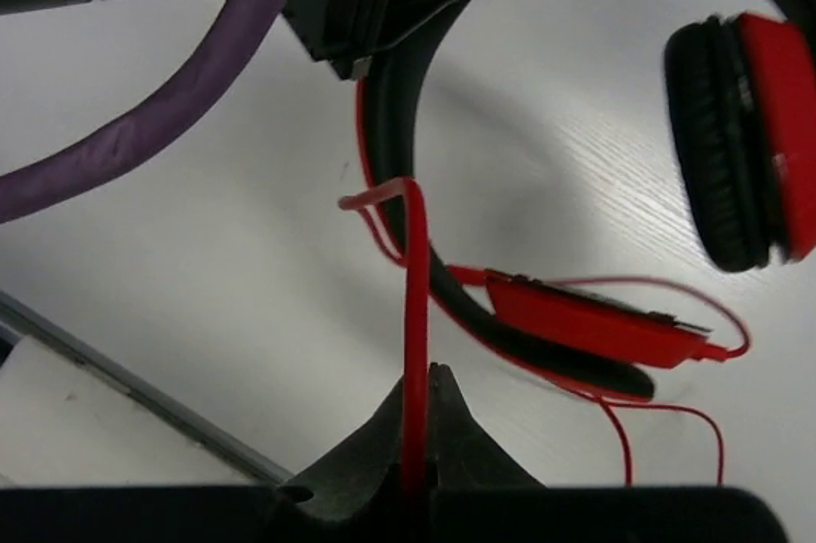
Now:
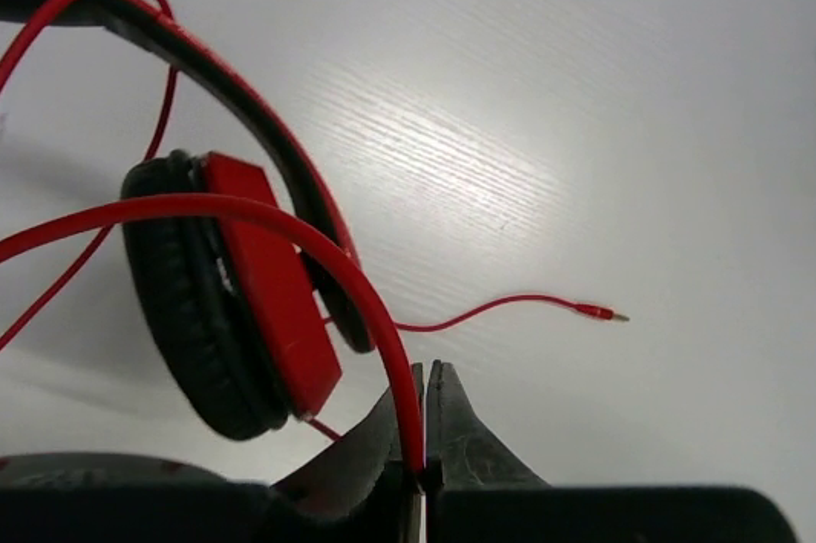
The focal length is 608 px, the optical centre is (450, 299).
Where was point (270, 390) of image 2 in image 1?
moved
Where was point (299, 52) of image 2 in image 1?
[558, 138]
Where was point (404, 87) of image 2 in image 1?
[640, 174]
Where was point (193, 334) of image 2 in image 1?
moved
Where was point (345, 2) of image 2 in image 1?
[603, 100]
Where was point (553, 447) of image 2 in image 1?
hidden
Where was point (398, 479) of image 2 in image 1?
on the gripper
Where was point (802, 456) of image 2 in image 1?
out of view
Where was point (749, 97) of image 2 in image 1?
out of view
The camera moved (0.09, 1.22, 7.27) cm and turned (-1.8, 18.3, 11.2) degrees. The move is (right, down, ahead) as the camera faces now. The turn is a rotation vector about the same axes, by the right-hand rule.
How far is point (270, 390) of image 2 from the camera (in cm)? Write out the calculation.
Match in image 1: it moved, so can't triangulate
Depth by eye ≈ 16.3 cm
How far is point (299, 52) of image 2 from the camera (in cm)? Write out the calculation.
Match in image 1: (558, 138)
Lens distortion: small
With the camera's turn undone = (558, 138) rotated by (1.8, -18.3, -11.2) degrees = (328, 118)
Disparity in y = 118 − 52 = 66 px
Pixels from centre = 118 − 299 = -181 px
Depth = (focal length × move down − pixels from centre × move ahead) ÷ disparity = (608 × 1.22 − (-181) × 7.27) ÷ 66 = (741.76 − (-1315.87)) ÷ 66 = 2057.63 ÷ 66 = 31.2 cm
